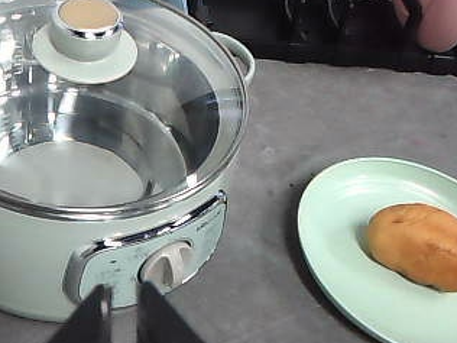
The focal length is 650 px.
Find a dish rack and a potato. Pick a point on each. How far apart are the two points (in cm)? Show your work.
Dish rack: pixel (289, 25), depth ~ 75.4 cm
Potato: pixel (418, 239), depth ~ 52.7 cm
Gap across the image ~ 21.8 cm
Depth gap = 75.4 - 52.7 = 22.7 cm
Total distance = sqrt(gap across the image**2 + depth gap**2) = sqrt(21.8**2 + 22.7**2) = 31.5 cm
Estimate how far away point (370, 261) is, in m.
0.557
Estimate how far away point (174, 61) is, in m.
0.535
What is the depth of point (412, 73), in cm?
76.4
